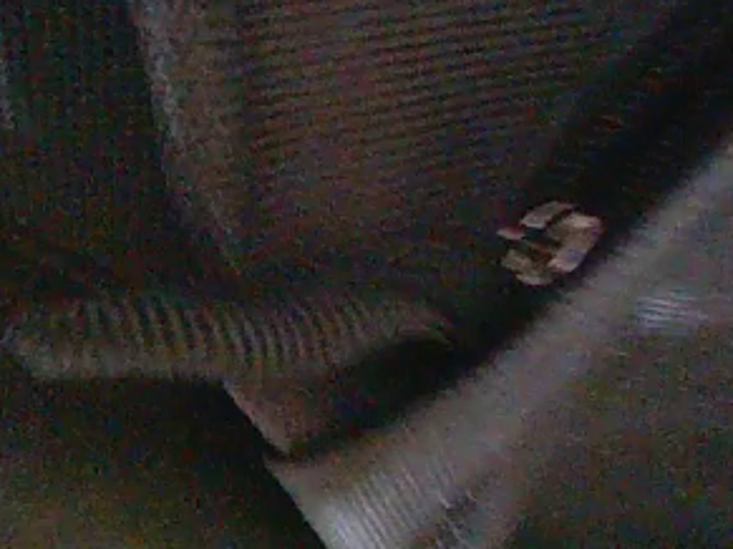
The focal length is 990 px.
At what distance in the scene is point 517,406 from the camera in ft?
0.356

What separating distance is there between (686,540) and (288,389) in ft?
0.226

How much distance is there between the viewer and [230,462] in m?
0.103

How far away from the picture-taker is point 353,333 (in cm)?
9.9

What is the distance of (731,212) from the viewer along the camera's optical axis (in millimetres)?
121

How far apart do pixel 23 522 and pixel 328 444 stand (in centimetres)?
3.3

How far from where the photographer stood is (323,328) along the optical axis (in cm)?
9.7

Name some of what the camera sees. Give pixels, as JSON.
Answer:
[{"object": "student bag", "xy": [311, 162]}]

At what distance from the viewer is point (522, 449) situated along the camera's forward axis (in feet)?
0.373

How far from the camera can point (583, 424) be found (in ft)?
0.407

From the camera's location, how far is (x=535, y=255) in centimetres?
11.4

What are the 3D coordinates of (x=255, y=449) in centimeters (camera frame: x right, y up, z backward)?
(-1.2, -1.9, -10.6)

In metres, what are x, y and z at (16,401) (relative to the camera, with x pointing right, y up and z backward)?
(-0.031, -0.011, -0.085)

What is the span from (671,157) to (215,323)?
0.057 metres
